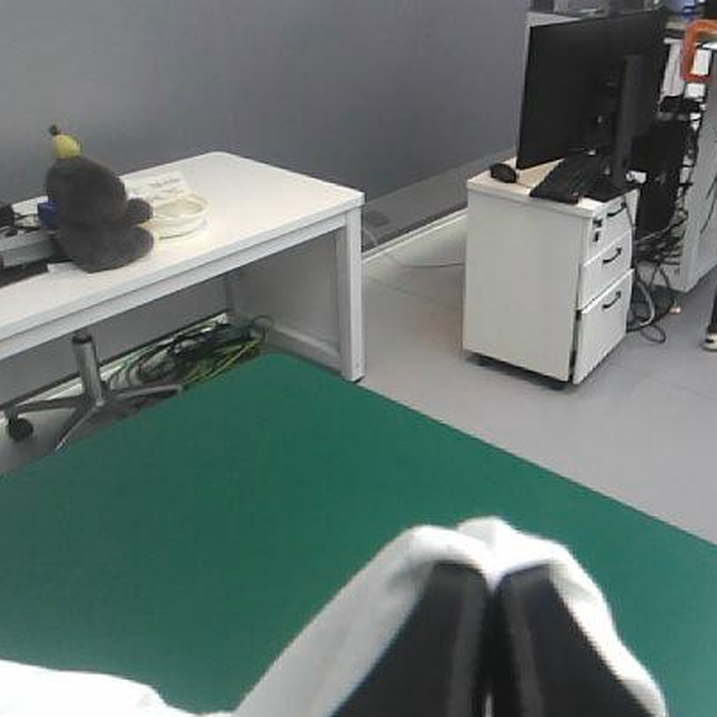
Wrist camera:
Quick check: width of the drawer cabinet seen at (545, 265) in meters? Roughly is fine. 0.5
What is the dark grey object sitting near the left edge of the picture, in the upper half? It is a dark grey plush toy with a yellow piece on top of its head.
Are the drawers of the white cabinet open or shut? The drawers are shut.
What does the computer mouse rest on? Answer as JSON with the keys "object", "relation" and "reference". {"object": "computer mouse", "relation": "on", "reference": "white drawer cabinet"}
